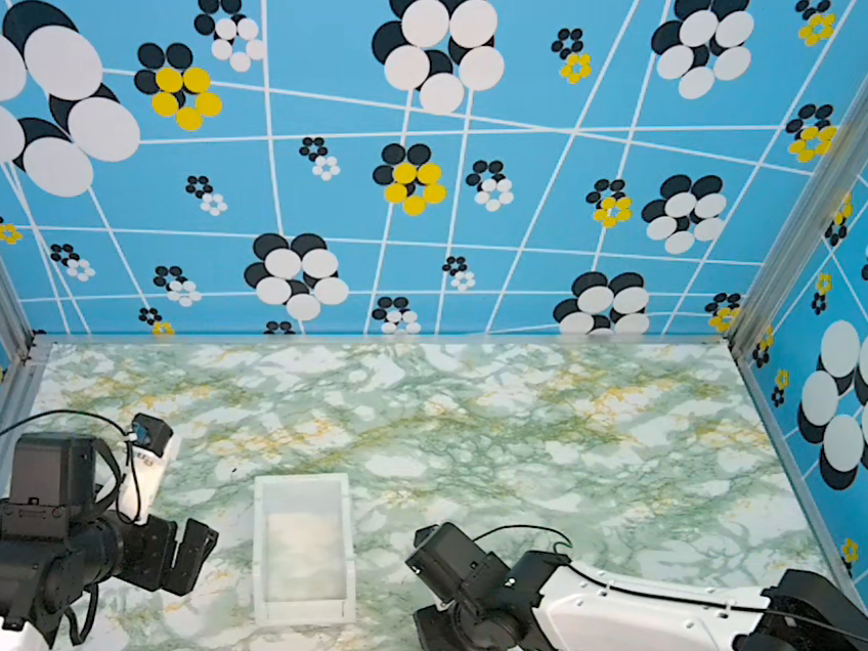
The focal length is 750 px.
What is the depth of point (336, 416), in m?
1.131
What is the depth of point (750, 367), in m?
1.247
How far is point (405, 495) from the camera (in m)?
1.041
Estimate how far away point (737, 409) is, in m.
1.127
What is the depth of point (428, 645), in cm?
79.7
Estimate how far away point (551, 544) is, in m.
0.992
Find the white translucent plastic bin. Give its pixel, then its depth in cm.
(305, 553), 98.2 cm
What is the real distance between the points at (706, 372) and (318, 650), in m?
0.750
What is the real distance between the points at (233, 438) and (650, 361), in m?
0.666
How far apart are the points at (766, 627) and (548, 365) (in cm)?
73.9
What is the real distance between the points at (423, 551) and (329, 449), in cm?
38.2
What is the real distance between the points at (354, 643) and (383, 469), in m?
0.258
